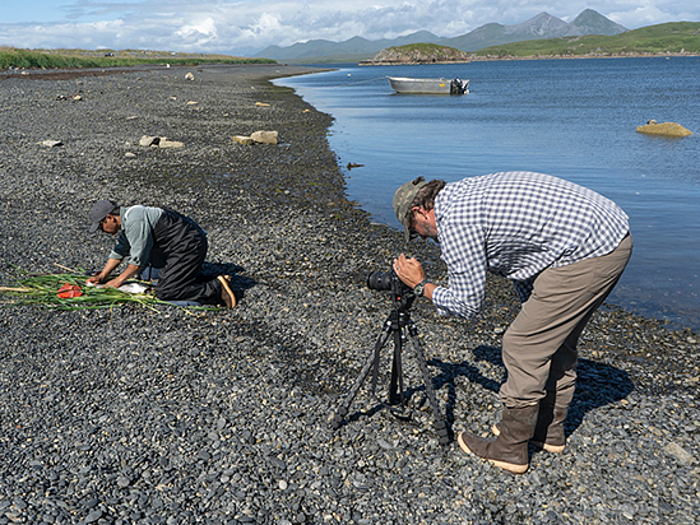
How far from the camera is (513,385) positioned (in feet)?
16.3

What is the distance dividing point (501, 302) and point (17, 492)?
732cm

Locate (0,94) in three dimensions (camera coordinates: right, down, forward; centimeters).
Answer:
(-2053, -985, 3178)

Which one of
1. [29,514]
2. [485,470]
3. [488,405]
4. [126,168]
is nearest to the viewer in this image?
[29,514]

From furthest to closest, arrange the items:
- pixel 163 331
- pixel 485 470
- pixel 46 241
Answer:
pixel 46 241, pixel 163 331, pixel 485 470

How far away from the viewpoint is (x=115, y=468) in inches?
205

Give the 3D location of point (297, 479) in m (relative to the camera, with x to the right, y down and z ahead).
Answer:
(-0.50, 2.05, 5.23)

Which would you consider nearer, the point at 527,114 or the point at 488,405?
the point at 488,405

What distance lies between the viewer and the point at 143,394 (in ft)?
21.2

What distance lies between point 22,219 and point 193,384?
8.62 metres

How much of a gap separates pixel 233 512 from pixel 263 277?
5679mm

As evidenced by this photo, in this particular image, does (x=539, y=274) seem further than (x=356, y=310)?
No

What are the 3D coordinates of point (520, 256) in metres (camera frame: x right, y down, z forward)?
(1.41, -0.05, 4.65)

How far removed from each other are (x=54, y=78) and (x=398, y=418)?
168 feet

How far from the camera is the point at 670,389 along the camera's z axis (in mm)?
6874

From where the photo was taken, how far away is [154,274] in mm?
9040

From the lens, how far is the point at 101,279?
8.71 m

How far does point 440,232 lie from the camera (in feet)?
15.0

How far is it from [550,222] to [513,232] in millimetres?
284

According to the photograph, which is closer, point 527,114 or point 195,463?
point 195,463

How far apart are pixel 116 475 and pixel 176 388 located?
1.57m

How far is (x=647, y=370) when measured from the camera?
7.35 m

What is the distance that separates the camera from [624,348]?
7985mm
